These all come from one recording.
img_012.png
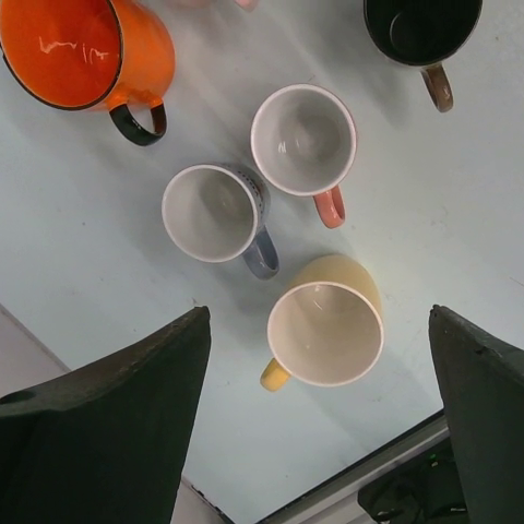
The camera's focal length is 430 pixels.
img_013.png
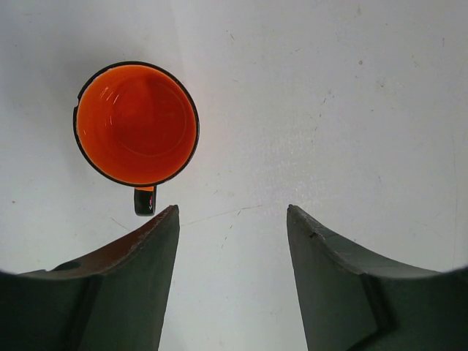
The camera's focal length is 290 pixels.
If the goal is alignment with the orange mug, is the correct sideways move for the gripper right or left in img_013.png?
Left.
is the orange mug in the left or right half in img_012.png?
Left.
